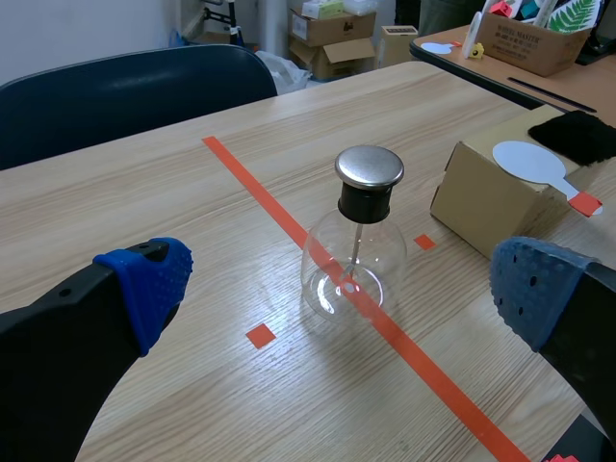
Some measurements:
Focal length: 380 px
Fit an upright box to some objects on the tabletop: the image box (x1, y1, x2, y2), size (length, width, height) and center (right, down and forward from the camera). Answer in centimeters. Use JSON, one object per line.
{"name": "clear glass bottle", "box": [301, 145, 407, 323], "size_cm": [8.6, 5.5, 15.5], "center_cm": [4.2, 1.3, 31.9]}

